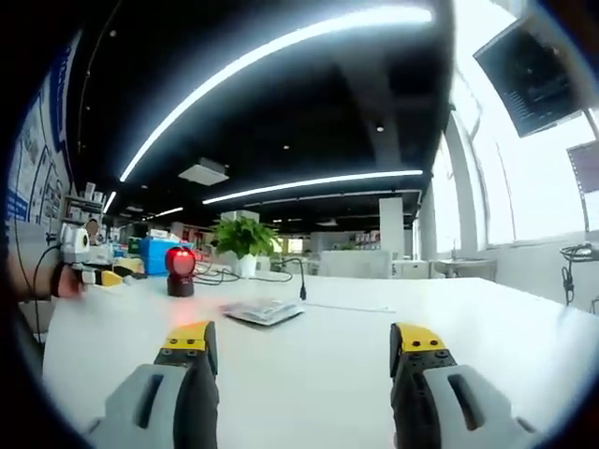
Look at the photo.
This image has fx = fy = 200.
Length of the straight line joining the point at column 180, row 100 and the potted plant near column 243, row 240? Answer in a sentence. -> Between the point at column 180, row 100 and the potted plant near column 243, row 240, the distance is 2.59 m.
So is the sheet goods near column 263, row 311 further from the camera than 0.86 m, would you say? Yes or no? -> No
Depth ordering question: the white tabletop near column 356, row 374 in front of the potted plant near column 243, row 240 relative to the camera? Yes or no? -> Yes
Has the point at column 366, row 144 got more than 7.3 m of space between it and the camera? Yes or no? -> No
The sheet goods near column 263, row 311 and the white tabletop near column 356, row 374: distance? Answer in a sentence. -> The white tabletop near column 356, row 374 lies at a distance from the sheet goods near column 263, row 311 of about 0.24 m.
